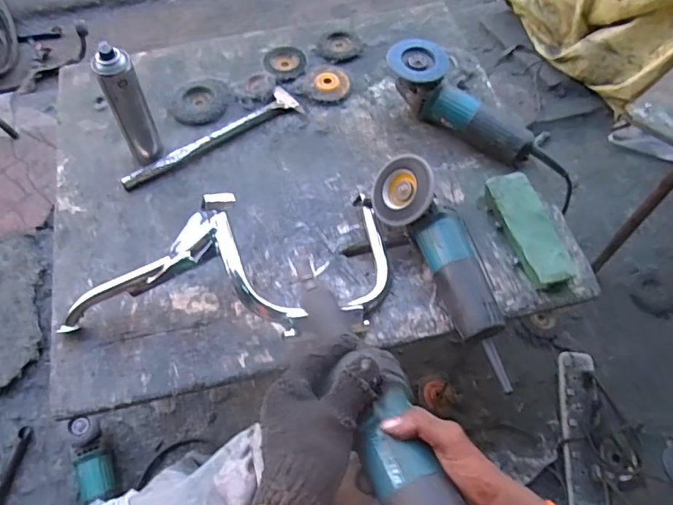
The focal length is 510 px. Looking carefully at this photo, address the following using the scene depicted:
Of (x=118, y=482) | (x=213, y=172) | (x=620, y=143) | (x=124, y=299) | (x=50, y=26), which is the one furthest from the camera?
(x=50, y=26)

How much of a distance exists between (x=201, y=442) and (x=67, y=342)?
433mm

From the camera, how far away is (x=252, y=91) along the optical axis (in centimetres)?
88.1

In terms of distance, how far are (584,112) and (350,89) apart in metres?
0.784

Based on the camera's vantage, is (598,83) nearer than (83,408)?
No

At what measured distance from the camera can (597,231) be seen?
49.07 inches

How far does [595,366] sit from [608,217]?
0.380 m

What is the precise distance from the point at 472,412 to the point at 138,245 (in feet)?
2.348

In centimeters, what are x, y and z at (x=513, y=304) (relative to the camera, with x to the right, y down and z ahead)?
(24.5, 7.1, 71.9)

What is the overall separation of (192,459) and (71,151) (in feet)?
1.727

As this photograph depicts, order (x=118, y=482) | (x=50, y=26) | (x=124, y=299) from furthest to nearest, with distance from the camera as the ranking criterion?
1. (x=50, y=26)
2. (x=118, y=482)
3. (x=124, y=299)

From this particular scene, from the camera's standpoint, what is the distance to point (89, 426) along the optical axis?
3.018 ft

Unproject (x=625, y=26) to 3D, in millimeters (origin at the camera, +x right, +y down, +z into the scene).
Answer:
(682, -536, 1238)

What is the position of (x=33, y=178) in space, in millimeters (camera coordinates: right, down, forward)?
(-759, -186, 1224)

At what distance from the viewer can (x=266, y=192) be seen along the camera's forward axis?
79.3 cm

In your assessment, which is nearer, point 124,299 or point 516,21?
point 124,299

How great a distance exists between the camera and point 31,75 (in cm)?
155.4

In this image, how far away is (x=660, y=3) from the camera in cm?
115.7

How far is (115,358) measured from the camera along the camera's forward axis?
2.156 ft

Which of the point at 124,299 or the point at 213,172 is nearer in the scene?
the point at 124,299

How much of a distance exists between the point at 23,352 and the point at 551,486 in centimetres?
107.6

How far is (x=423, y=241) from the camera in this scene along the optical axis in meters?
0.734

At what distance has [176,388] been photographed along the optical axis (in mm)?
647
